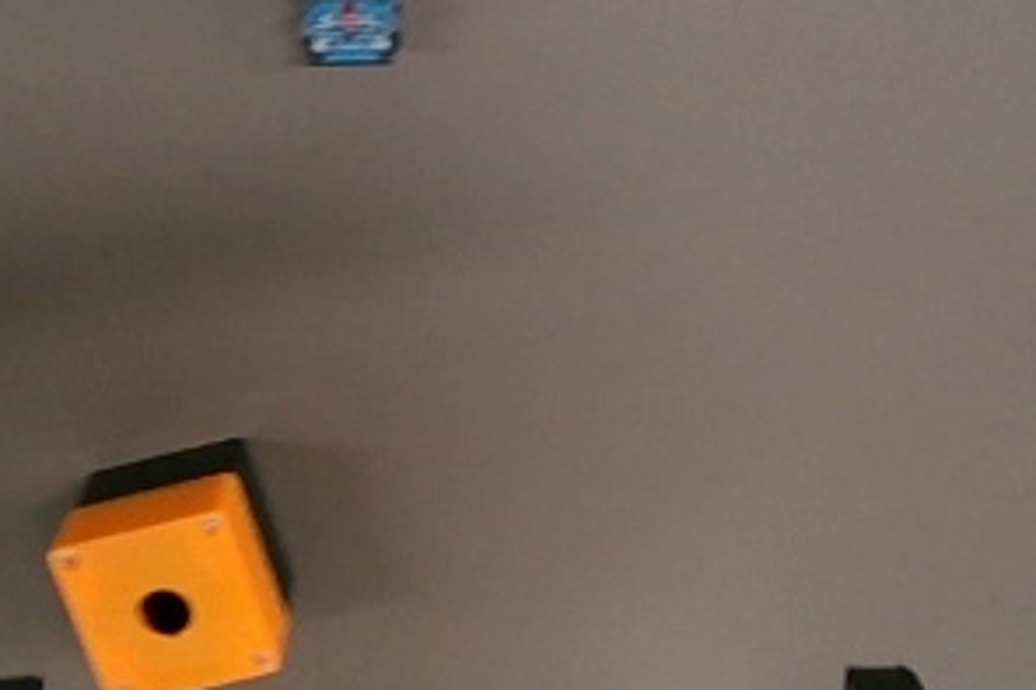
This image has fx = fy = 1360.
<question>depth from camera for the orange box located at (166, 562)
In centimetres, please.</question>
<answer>Somewhere near 53.6 cm.</answer>
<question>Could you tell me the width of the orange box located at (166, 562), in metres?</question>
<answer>0.084 m</answer>
